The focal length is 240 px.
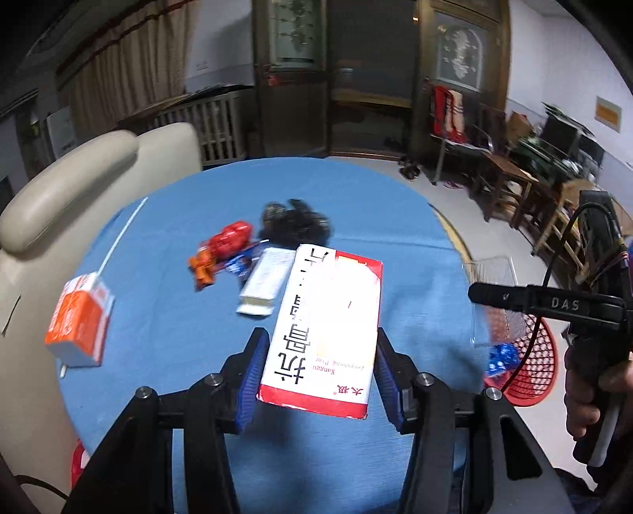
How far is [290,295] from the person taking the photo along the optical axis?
0.337ft

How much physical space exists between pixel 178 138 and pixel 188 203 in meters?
0.45

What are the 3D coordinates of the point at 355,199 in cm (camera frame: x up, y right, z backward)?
(16.2, 8.8, -52.6)

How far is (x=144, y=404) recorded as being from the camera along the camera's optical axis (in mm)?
54

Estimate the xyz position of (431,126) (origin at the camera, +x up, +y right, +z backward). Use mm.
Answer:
(1534, 1221, -2018)

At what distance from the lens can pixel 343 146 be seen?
2641mm

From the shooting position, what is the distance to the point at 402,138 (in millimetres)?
2520

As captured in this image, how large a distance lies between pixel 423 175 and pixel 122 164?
250.7 centimetres

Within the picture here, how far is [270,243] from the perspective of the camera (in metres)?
0.41

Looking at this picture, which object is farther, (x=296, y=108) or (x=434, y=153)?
(x=434, y=153)

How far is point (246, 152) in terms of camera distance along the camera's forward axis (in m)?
2.01

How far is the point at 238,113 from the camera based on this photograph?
1701 mm

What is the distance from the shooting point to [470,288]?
0.597 ft

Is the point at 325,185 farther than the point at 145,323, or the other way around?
the point at 325,185

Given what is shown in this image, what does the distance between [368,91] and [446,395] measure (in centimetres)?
285.8

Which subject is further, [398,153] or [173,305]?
[398,153]

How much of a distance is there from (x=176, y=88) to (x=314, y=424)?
326.3 cm

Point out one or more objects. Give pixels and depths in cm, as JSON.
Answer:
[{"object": "white-and-red box", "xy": [328, 328], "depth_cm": 9.8}, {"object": "black crumpled bag", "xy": [296, 223], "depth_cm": 36.8}, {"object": "flat white packet", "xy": [264, 281], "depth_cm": 32.6}]
